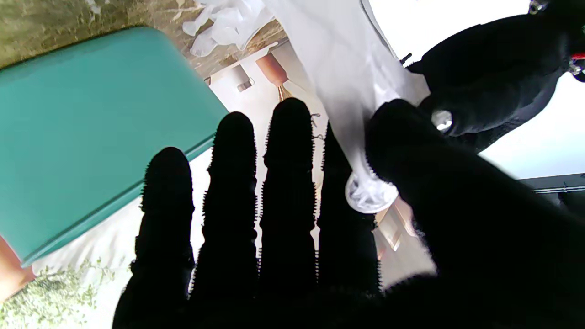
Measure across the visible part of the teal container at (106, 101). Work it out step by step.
Actual span ≈ 14.9 cm
Edges: (35, 58), (131, 199)
Span in the image = sqrt((131 - 35)^2 + (199 - 58)^2) = 171 px
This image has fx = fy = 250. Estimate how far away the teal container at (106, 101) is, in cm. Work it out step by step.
Distance from the camera = focal length * actual span / span in the image = 250 * 14.9 / 171 = 21.8 cm
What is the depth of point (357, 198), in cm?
9.9
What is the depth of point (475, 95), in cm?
11.8
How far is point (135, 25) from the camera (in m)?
0.27
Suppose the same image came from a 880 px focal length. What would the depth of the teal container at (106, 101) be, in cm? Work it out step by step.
Distance from the camera = focal length * actual span / span in the image = 880 * 14.9 / 171 = 76.7 cm
